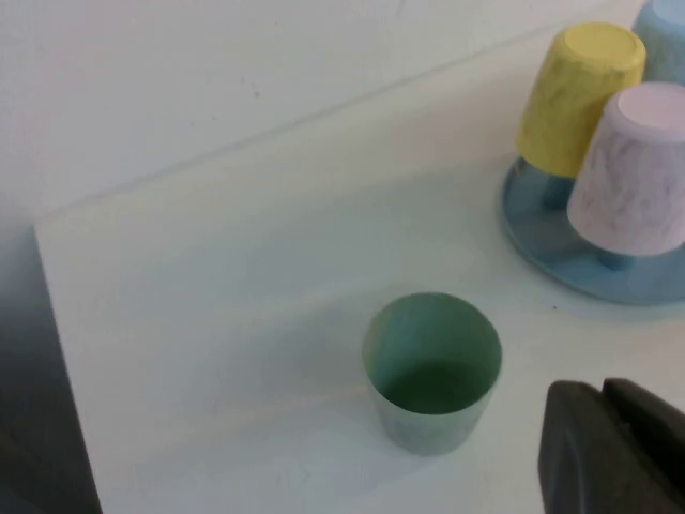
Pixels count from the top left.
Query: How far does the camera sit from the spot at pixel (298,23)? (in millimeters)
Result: About 552 mm
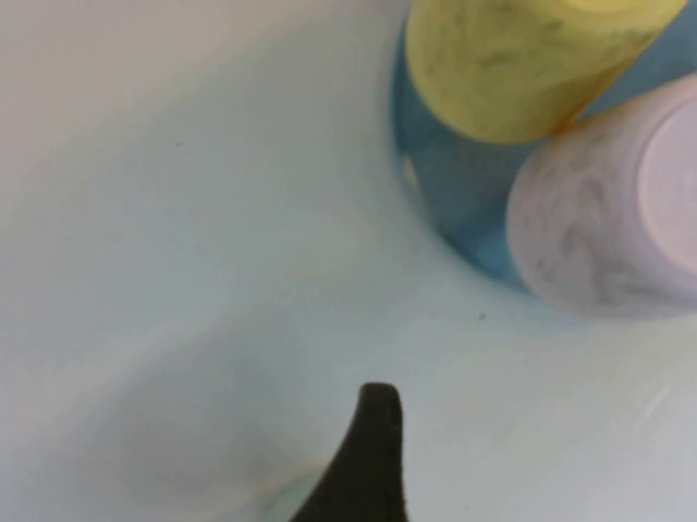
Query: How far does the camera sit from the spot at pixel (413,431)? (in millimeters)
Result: About 323 mm
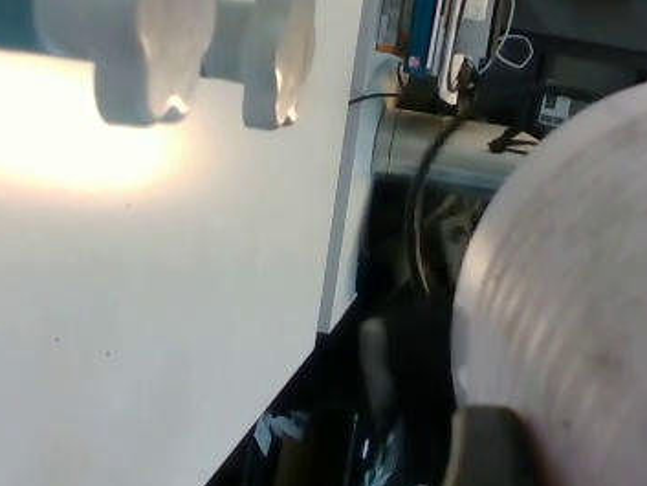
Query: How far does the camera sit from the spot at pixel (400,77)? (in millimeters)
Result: About 1126 mm
